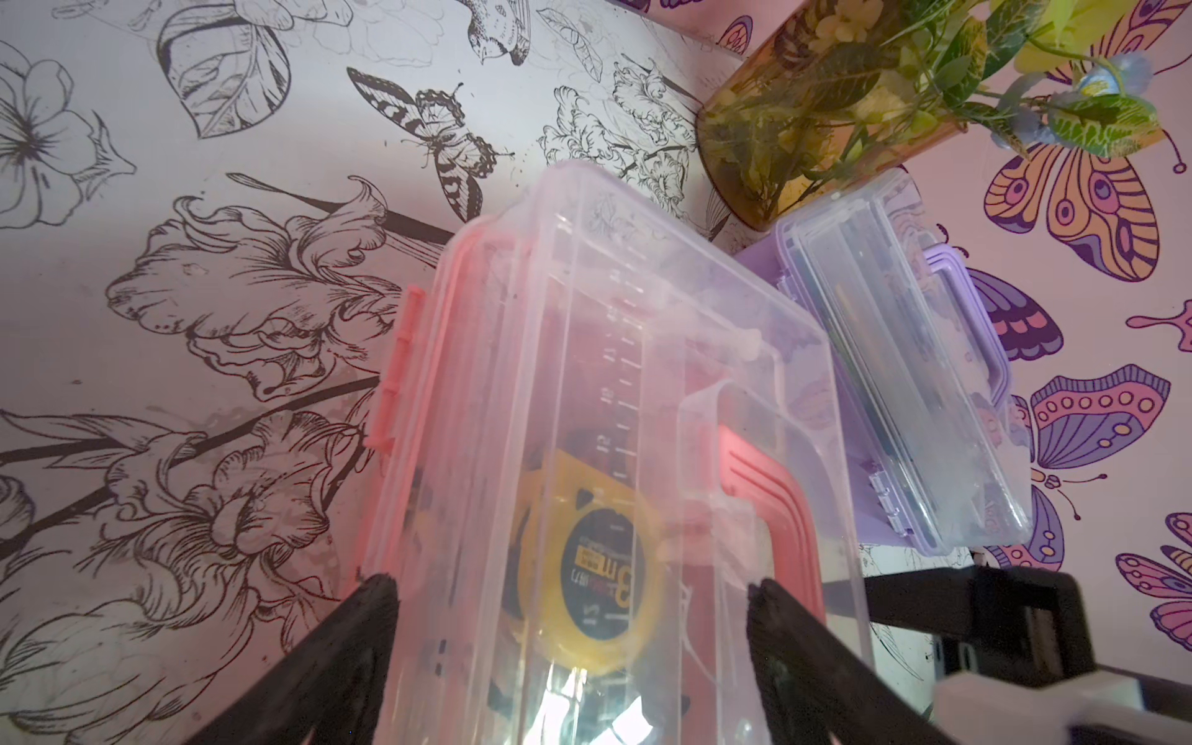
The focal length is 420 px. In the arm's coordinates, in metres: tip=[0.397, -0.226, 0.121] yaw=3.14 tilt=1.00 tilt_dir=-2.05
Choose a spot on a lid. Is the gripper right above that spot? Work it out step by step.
Lid: pixel (879, 280)
Where the gripper would land: (428, 572)
Error right in the image ≈ 0.257 m
Error up in the image ≈ 0.167 m
Image right, in the arm's axes = (cos(yaw), sin(yaw)) = (cos(3.14), sin(3.14)) = (-1.000, 0.002)
Image up, in the arm's axes = (-sin(yaw), cos(yaw)) = (-0.002, -1.000)
Move = error right * image right + error up * image up = 0.257 * (-1.000, 0.002) + 0.167 * (-0.002, -1.000) = (-0.257, -0.166) m
Goal = tip + move = (0.397, -0.226) + (-0.257, -0.166) = (0.140, -0.392) m
Length of the move = sqrt((-0.257)^2 + (-0.166)^2) = 0.306 m
Lined up (within 0.02 m)? 0.306 >= 0.02, so no
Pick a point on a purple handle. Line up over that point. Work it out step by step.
Purple handle: pixel (941, 257)
Where the gripper would land: (428, 572)
Error right in the image ≈ 0.322 m
Error up in the image ≈ 0.198 m
Image right, in the arm's axes = (cos(yaw), sin(yaw)) = (cos(3.14), sin(3.14)) = (-1.000, 0.002)
Image up, in the arm's axes = (-sin(yaw), cos(yaw)) = (-0.002, -1.000)
Move = error right * image right + error up * image up = 0.322 * (-1.000, 0.002) + 0.198 * (-0.002, -1.000) = (-0.322, -0.197) m
Goal = tip + move = (0.397, -0.226) + (-0.322, -0.197) = (0.075, -0.423) m
Length of the move = sqrt((-0.322)^2 + (-0.197)^2) = 0.377 m
Already lined up (within 0.02 m)? 0.377 >= 0.02, so no
